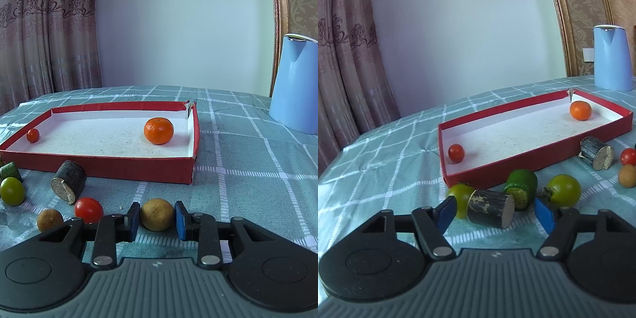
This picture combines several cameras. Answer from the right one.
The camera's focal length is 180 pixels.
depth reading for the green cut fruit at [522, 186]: 16.5 cm
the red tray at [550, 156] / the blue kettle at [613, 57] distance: 50.0 cm
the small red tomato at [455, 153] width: 2.5 cm
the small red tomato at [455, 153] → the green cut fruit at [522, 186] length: 12.9 cm
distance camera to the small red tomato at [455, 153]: 25.9 cm
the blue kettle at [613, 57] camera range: 44.0 cm
